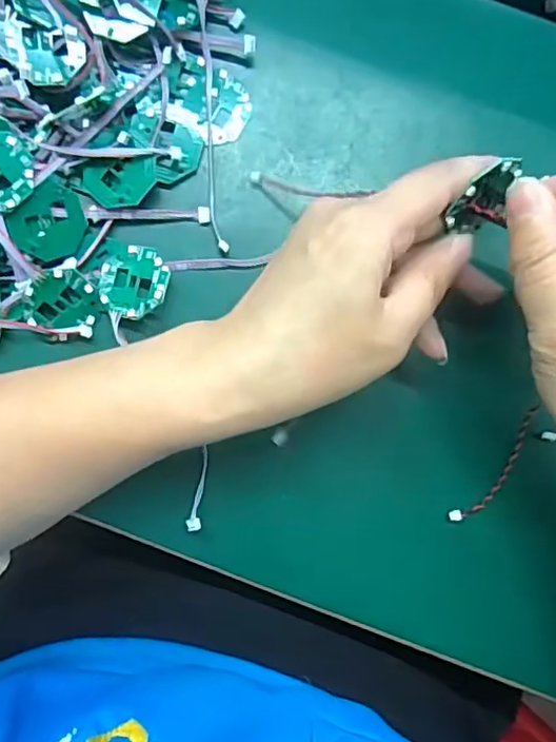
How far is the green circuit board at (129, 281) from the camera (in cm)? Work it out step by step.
Opposite edges: (132, 244), (132, 320)
Physical size ≈ 3.5 cm
Size in pixels = 320 - 244 = 76 px
Focal length ≈ 620 px
Distance = focal length · physical size / size in pixels = 620 · 3.5 / 76 = 28.6 cm
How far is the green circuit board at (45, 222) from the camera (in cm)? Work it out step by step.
Opposite edges: (19, 249), (78, 194)
Physical size ≈ 3.8 cm
Size in pixels = √((78 - 19)² + (249 - 194)²) = 81 px
Distance = focal length · physical size / size in pixels = 620 · 3.8 / 81 = 29.1 cm
